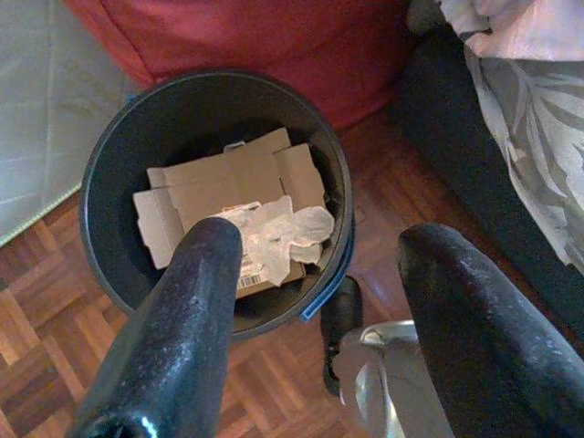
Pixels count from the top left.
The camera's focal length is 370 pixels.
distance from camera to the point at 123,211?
0.447 m.

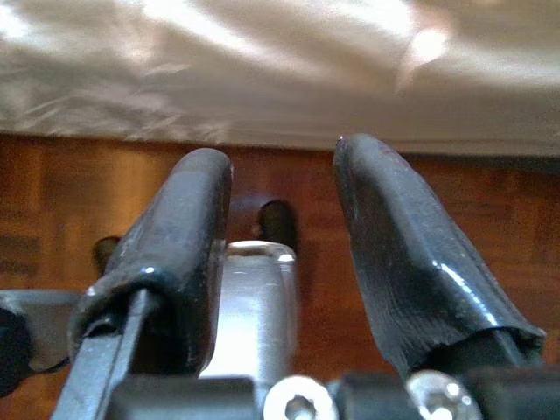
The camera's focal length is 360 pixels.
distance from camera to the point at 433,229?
0.059 m.

